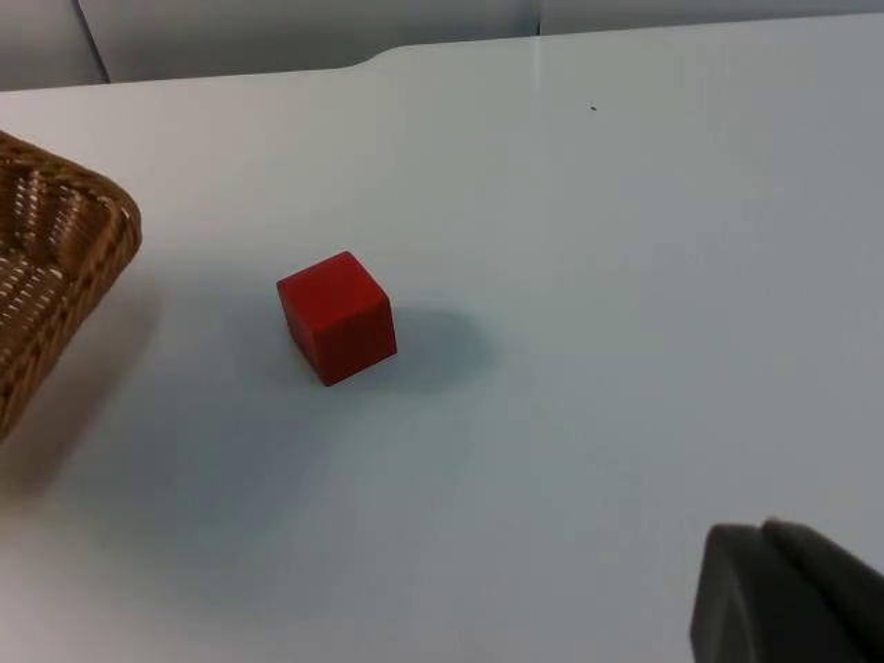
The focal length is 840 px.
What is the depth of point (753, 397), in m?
0.478
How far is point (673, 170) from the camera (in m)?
0.617
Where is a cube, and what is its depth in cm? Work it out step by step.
Location: (339, 315)
Endpoints: (315, 266), (365, 367)
Apparent span = √((365 - 315)² + (367 - 266)²) = 113 px
Physical span ≈ 6.7 cm
Distance = focal length · physical span / apparent span = 840 · 6.7 / 113 = 49.8 cm
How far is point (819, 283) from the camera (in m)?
0.533
